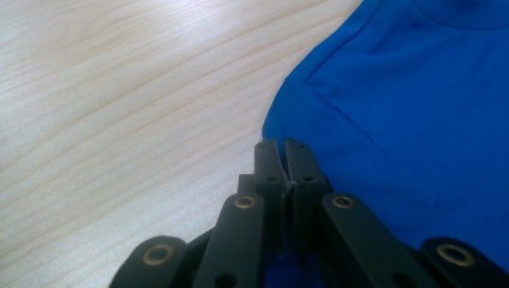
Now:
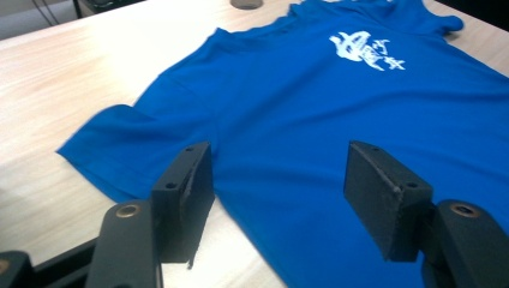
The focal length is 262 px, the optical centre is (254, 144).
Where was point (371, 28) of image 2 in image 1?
out of view
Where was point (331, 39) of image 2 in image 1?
out of view
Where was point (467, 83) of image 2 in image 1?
out of view
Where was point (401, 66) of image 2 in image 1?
out of view
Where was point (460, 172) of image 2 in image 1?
out of view
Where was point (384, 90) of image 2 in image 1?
out of view
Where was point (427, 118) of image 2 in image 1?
out of view
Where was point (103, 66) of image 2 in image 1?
out of view
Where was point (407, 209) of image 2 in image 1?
on the gripper
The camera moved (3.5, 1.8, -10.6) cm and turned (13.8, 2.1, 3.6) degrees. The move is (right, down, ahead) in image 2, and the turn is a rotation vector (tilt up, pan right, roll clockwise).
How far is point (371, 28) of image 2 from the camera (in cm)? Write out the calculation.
Same point in image 1: out of view, so can't triangulate
Estimated depth ≈ 35.1 cm
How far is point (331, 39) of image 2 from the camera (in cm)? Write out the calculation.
Same point in image 1: out of view, so can't triangulate
Estimated depth ≈ 33.0 cm
